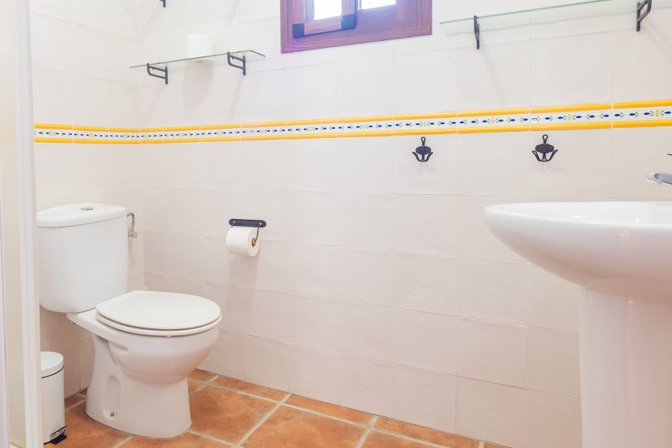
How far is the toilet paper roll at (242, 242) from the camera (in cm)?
187.9
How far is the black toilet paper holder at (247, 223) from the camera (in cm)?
193.2
